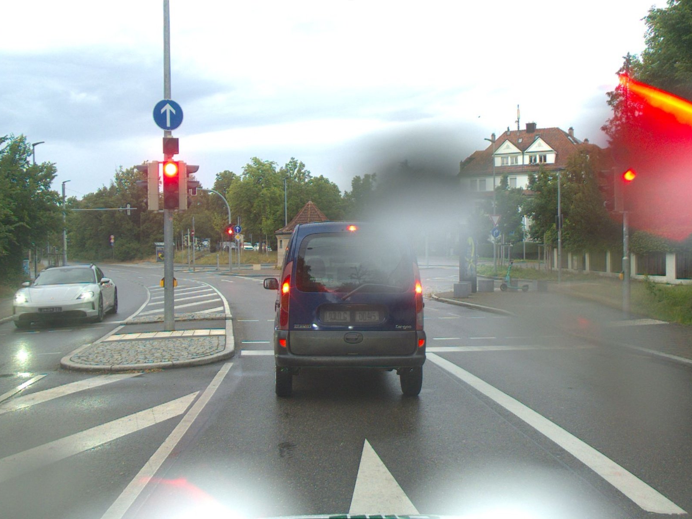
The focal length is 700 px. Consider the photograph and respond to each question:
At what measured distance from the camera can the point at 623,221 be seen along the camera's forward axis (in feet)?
131

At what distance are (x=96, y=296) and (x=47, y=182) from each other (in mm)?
24973

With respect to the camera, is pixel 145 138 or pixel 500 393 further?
pixel 145 138

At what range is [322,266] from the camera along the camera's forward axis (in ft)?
23.6

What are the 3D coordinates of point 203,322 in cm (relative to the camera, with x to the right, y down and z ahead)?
(-309, 131, 1522)

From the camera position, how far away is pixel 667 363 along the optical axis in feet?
32.6

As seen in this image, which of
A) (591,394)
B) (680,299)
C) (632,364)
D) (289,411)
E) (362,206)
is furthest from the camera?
(362,206)

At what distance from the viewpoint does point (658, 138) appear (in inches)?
668

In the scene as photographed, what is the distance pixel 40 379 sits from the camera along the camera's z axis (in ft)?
30.0

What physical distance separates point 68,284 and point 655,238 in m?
30.9

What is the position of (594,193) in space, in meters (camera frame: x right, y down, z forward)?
(14.95, -3.79, 41.85)

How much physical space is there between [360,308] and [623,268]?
37.7 metres

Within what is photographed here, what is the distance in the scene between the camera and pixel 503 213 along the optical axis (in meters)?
43.4

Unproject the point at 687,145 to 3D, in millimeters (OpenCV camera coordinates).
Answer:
(7758, -2455, 15821)

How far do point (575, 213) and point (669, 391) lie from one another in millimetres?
38808

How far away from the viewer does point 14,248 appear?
39176 millimetres

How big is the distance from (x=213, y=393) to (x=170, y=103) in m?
7.67

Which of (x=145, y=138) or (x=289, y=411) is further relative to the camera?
(x=145, y=138)

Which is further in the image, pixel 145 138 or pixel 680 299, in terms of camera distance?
pixel 680 299

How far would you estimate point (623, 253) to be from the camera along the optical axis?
41073mm

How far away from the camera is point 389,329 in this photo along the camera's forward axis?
7.11m

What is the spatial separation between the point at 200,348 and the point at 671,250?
3276 cm

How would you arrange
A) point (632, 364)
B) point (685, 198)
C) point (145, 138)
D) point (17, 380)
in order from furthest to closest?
point (685, 198) → point (145, 138) → point (632, 364) → point (17, 380)
